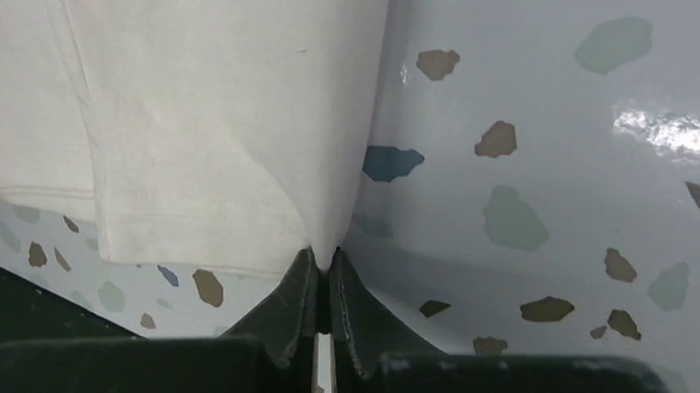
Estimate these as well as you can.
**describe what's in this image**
A dark gripper at the bottom of the frame is at the edge of a folded off-white fabric item lying on a shiny speckled surface.

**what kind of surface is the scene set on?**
It's a glossy, pale surface with a terrazzo-style pattern of brown, green and blue chips.

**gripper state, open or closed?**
closed, or very nearly

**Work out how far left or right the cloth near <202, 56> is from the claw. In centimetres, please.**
left: 3.6cm

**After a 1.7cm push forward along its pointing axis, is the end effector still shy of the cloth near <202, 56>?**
yep

